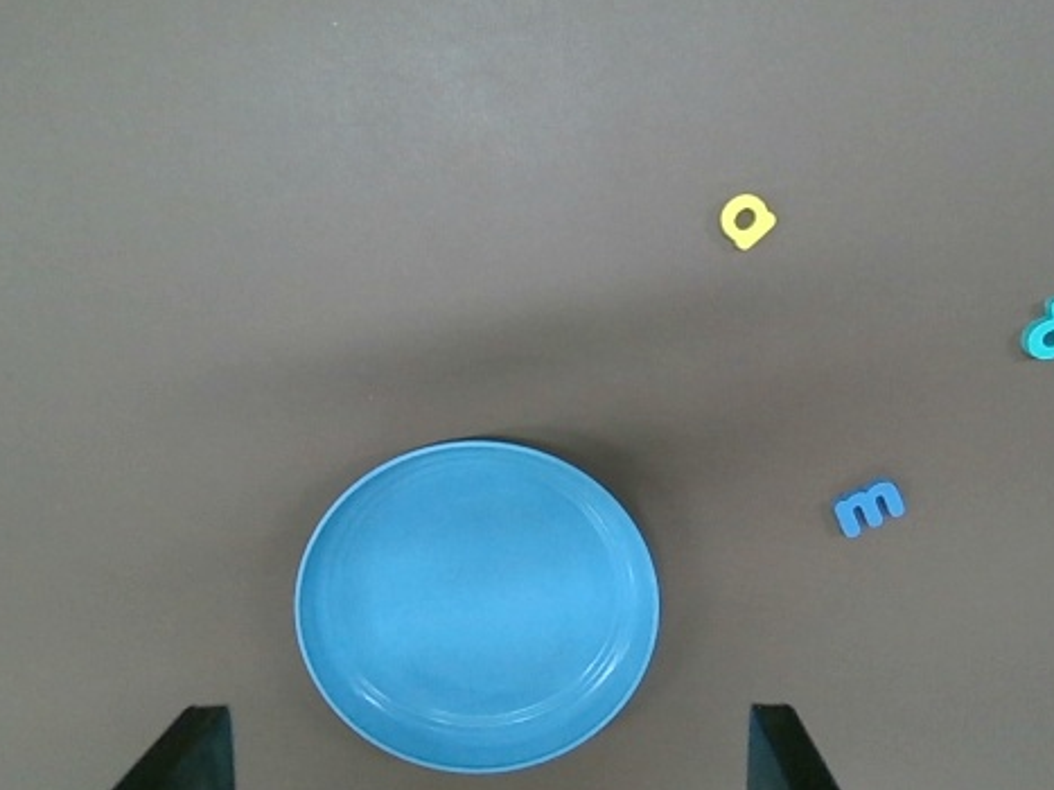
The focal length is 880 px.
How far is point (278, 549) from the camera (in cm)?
48.9
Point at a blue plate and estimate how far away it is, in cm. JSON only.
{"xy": [479, 585], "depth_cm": 49.3}
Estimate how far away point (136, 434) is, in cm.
47.1
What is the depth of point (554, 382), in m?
0.473
